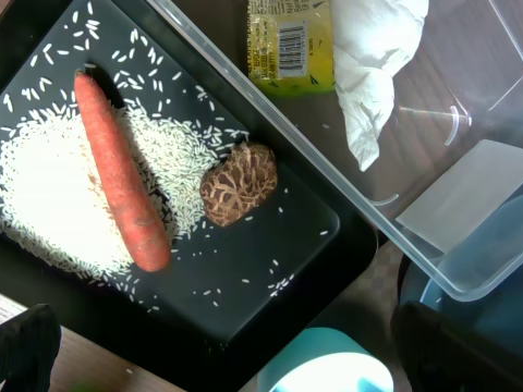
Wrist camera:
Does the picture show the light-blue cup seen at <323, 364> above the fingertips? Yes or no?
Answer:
No.
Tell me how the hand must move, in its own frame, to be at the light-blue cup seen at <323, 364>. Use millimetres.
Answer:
73 mm to the right / 157 mm down / 111 mm forward.
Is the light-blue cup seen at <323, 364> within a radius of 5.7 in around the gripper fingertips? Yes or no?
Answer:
No.
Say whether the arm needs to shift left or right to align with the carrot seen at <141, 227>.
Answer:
Left.
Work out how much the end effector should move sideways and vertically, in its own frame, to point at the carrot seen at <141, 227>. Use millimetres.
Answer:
55 mm to the left / 46 mm down.
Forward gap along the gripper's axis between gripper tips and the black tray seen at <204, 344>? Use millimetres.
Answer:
Around 149 mm.
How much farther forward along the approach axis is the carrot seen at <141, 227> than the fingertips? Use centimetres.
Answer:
Around 12.6 cm.
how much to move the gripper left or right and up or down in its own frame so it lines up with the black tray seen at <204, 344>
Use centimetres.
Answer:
1.9 cm to the left / 17.9 cm down.
